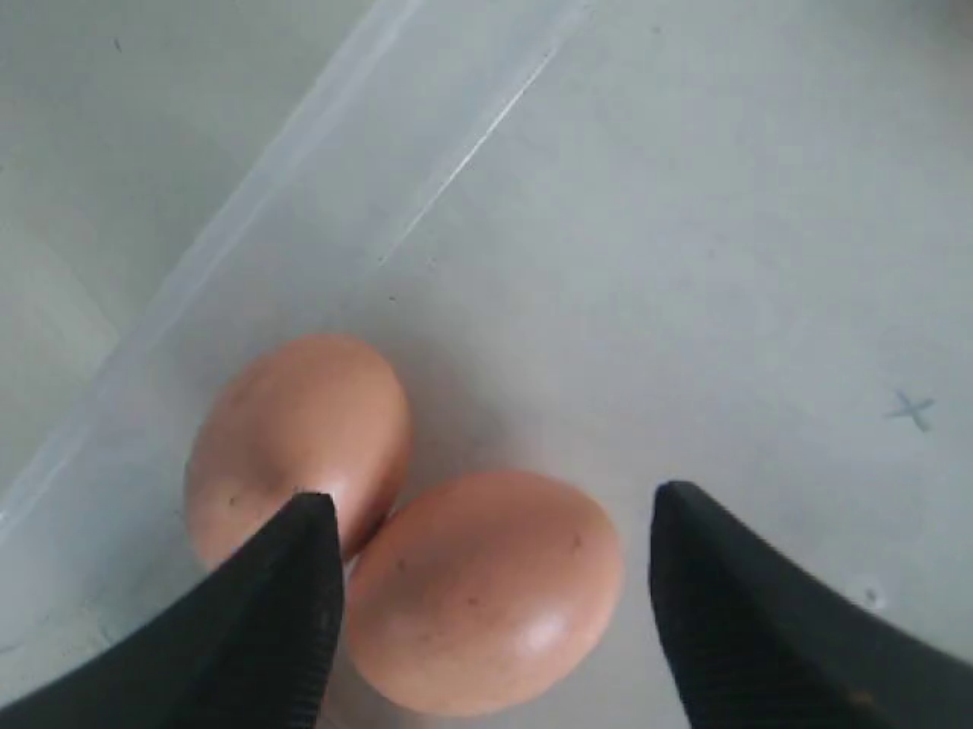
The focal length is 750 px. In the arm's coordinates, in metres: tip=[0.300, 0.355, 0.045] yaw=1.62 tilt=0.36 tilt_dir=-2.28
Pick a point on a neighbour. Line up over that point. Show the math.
Neighbour: at (297, 433)
Where the gripper would land: (517, 508)
Offset right in the image ≈ -0.040 m
Offset up in the image ≈ 0.012 m
Image right, in the arm's axes = (cos(yaw), sin(yaw)) = (cos(1.62), sin(1.62)) = (-0.049, 0.999)
Image up, in the arm's axes = (-sin(yaw), cos(yaw)) = (-0.999, -0.049)
Move = offset right × image right + offset up × image up = -0.040 × (-0.049, 0.999) + 0.012 × (-0.999, -0.049) = (-0.010, -0.041) m
New position = tip + move = (0.300, 0.355) + (-0.010, -0.041) = (0.290, 0.314) m
Length of the move = √((-0.010)² + (-0.041)²) = 0.042 m
Already lined up (within 0.02 m)? 0.042 ≥ 0.02, so no
